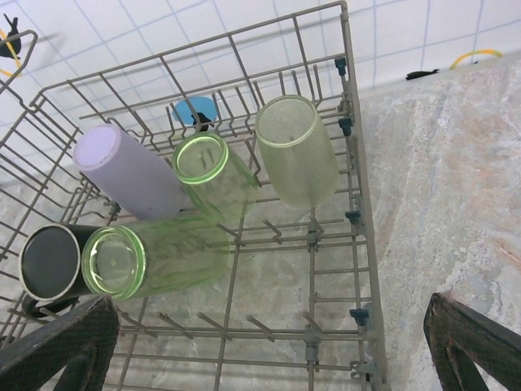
A list of the two items meant to run from right to left was accidentally written left to right. Which item heads that mistaken list, the black mug or the translucent green tumbler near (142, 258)?
A: the black mug
B: the translucent green tumbler
A
If the photo were cut along a vertical line running between the black mug and the translucent green tumbler, which piece would hold the black mug, the right or left one?
A: left
B: right
A
